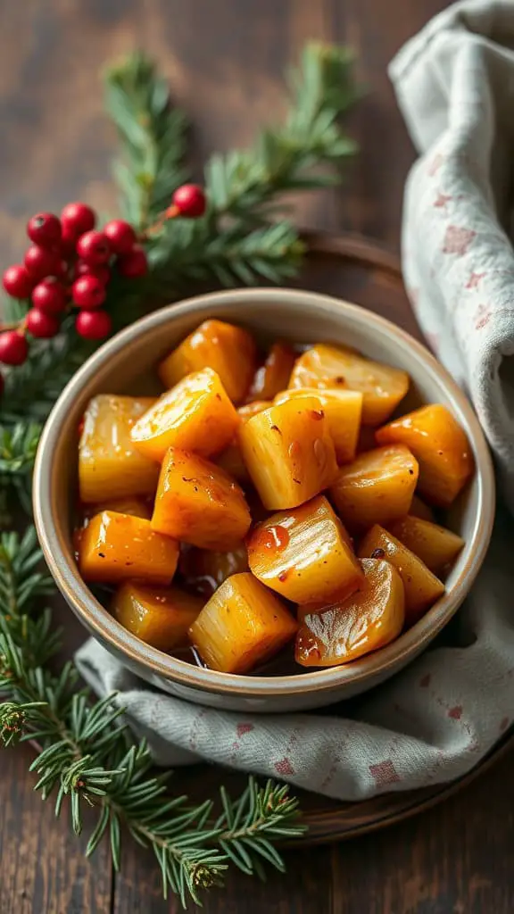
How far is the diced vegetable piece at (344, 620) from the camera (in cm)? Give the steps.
Edges: (299, 665), (398, 573)
Real size ≈ 4.1 cm
Apparent size = sqrt((398 - 299)^2 + (665 - 573)^2) = 135 px
Focal length ≈ 2140 px
Distance from the camera = focal length * real size / apparent size = 2140 * 4.1 / 135 = 65.0 cm
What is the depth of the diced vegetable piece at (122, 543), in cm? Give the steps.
Edges: (78, 548), (179, 548)
Real size ≈ 3.2 cm
Apparent size = 179 - 78 = 101 px
Distance from the camera = focal length * real size / apparent size = 2140 * 3.2 / 101 = 67.8 cm
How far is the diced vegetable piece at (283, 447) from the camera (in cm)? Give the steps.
Edges: (273, 404), (306, 503)
Real size ≈ 3.2 cm
Apparent size = sqrt((306 - 273)^2 + (503 - 404)^2) = 104 px
Distance from the camera = focal length * real size / apparent size = 2140 * 3.2 / 104 = 65.8 cm
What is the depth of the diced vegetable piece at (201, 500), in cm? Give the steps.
Edges: (155, 494), (251, 523)
Real size ≈ 3.1 cm
Apparent size = sqrt((251 - 155)^2 + (523 - 494)^2) = 100 px
Distance from the camera = focal length * real size / apparent size = 2140 * 3.1 / 100 = 66.3 cm
